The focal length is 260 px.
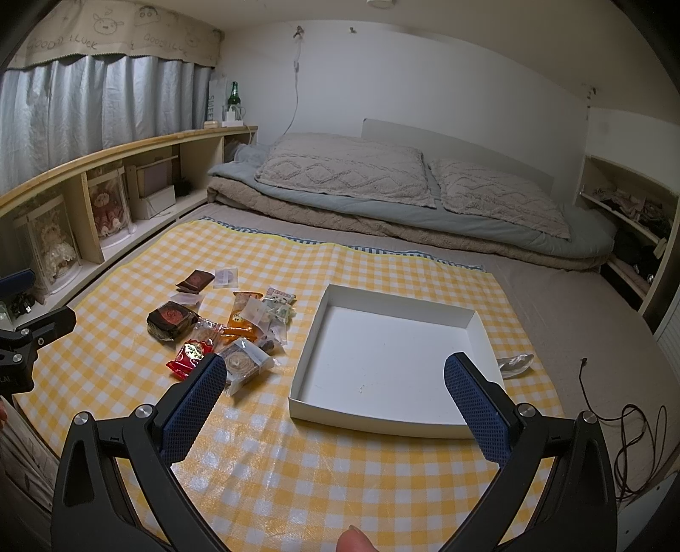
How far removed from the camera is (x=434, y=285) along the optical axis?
65.4 cm

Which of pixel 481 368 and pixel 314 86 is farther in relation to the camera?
pixel 314 86

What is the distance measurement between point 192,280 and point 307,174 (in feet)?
2.129

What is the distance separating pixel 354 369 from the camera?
41.0cm

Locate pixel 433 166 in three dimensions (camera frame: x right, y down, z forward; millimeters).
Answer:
(496, -569, 1160)

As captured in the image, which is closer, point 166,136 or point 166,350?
point 166,350

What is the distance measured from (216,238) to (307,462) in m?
0.647

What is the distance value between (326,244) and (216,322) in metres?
0.404

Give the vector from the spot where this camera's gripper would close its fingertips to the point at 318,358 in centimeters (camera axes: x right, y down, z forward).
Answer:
(-2.8, 9.3, 29.2)

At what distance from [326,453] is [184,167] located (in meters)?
1.311

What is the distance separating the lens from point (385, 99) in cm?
115.0

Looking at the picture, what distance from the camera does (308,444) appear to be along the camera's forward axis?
291 millimetres

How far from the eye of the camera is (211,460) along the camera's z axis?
0.247m

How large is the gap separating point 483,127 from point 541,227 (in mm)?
672

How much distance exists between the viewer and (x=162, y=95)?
0.845 m

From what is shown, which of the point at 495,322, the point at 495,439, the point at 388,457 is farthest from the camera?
the point at 495,322

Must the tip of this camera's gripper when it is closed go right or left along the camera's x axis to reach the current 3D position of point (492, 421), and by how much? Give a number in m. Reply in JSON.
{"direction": "right", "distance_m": 0.051}

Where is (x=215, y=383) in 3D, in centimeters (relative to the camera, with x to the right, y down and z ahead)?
(-5.0, 4.3, 9.6)

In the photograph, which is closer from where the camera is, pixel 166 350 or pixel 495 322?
pixel 166 350

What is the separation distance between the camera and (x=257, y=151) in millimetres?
1125

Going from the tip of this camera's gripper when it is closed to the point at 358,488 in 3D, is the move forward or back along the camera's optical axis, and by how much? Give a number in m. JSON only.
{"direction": "forward", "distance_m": 0.114}

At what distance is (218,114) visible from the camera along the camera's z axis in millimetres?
1184

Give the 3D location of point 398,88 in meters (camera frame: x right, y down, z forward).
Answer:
(0.345, -1.030, 1.103)

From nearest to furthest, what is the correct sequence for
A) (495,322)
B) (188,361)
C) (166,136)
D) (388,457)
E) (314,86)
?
(388,457) < (188,361) < (495,322) < (166,136) < (314,86)

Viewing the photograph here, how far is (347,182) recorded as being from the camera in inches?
38.61

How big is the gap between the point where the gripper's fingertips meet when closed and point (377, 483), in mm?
251

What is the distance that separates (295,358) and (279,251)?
363 millimetres
